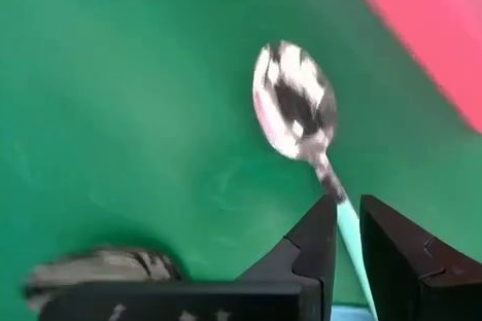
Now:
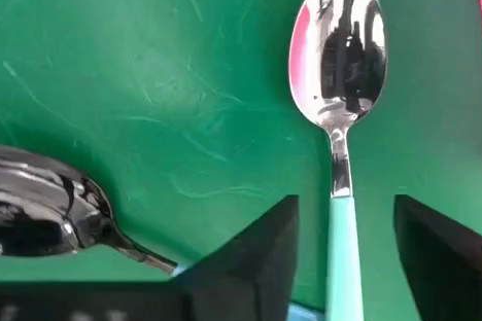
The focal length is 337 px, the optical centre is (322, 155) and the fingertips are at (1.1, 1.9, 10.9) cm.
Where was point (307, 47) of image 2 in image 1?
[265, 105]
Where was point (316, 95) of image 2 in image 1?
[287, 137]
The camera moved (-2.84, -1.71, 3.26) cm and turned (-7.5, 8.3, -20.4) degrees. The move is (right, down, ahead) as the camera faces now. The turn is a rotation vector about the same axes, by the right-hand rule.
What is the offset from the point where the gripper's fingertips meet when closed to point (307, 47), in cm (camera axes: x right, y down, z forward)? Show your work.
Match in image 1: (265, 105)
Lens distortion: small
Corrected for the turn = (265, 105) rotated by (7.5, -8.3, 20.4) degrees = (242, 30)
Parallax in x = 242 - 307 = -65 px
Pixels from centre = 242 - 322 = -80 px
Depth = (focal length * move right - pixels from centre * move ahead) / parallax = (337 * (-2.84) - (-80) * 3.26) / (-65) = (-957.08 - (-260.8)) / (-65) = -696.28 / (-65) = 10.7 cm
Right of the camera = (x - centre x) * depth / focal length = (307 - 322) * 10.7 / 337 = -0.5 cm
Down from the camera = (y - centre y) * depth / focal length = (47 - 155) * 10.7 / 337 = -3.4 cm
From the fingertips = (right, down, depth) - fingertips = (-0.5, -3.4, 10.7) - (1.1, 1.9, 10.9) = (-1.6, -5.3, -0.2) cm
Is that point where the fingertips would close? no
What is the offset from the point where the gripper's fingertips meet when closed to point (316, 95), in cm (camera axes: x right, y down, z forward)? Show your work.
Match in image 1: (287, 137)
Lens distortion: small
Corrected for the turn = (287, 137) rotated by (7.5, -8.3, 20.4) degrees = (253, 72)
Parallax in x = 253 - 316 = -63 px
Pixels from centre = 253 - 322 = -69 px
Depth = (focal length * move right - pixels from centre * move ahead) / parallax = (337 * (-2.84) - (-69) * 3.26) / (-63) = (-957.08 - (-224.94)) / (-63) = -732.14 / (-63) = 11.6 cm
Right of the camera = (x - centre x) * depth / focal length = (316 - 322) * 11.6 / 337 = -0.2 cm
Down from the camera = (y - centre y) * depth / focal length = (95 - 155) * 11.6 / 337 = -2.1 cm
From the fingertips = (right, down, depth) - fingertips = (-0.2, -2.1, 11.6) - (1.1, 1.9, 10.9) = (-1.3, -4.0, 0.7) cm
Is that point where the fingertips would close? no
